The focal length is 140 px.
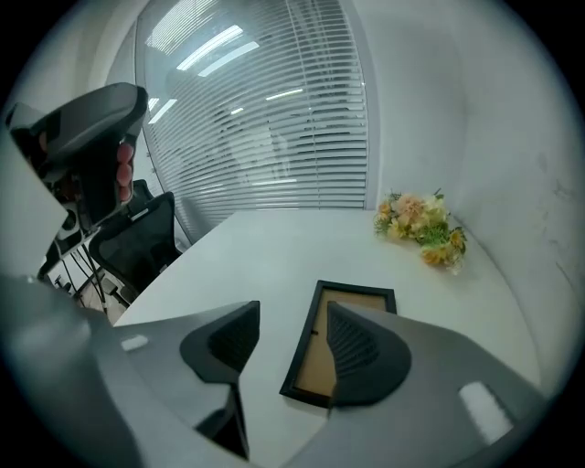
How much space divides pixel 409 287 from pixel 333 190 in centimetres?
34.3

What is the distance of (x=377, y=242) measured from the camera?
26.7cm

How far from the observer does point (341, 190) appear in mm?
417

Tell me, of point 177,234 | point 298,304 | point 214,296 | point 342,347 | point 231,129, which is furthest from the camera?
point 177,234

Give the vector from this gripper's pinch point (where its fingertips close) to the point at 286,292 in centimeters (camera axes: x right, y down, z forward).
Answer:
(-0.3, 4.4, 10.6)

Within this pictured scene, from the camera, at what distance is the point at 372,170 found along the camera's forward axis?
34.4 cm

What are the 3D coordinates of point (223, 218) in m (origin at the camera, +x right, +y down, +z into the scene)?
(-0.346, -0.072, 0.648)

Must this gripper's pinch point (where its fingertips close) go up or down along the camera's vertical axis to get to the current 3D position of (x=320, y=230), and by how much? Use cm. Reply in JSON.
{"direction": "up", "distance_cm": 5.7}

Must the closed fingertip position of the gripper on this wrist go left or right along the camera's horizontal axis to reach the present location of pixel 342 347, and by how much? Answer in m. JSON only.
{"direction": "right", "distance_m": 0.042}

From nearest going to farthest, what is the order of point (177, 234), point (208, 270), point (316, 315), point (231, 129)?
point (316, 315), point (208, 270), point (231, 129), point (177, 234)

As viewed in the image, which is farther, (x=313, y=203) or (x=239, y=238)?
(x=313, y=203)

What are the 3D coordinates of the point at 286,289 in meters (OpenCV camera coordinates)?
(-0.010, 0.094, 0.217)

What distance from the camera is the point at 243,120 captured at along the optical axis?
1.230ft

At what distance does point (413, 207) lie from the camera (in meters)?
0.232

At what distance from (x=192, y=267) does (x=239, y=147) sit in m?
0.421

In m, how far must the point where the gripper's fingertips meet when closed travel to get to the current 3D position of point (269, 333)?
0.101

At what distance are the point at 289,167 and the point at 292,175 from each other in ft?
0.088

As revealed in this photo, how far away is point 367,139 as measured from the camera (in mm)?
312

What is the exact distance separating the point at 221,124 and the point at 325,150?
38.9 centimetres

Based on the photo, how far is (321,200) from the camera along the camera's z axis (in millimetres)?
455

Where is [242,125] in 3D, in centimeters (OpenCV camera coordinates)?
(-17.0, -36.4, 38.7)

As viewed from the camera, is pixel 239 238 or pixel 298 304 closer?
pixel 298 304

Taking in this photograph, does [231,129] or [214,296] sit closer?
[214,296]

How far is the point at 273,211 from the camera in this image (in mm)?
496

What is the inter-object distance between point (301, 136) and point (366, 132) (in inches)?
7.49

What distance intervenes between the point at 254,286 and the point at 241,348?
0.161 meters

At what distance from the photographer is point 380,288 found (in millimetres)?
175
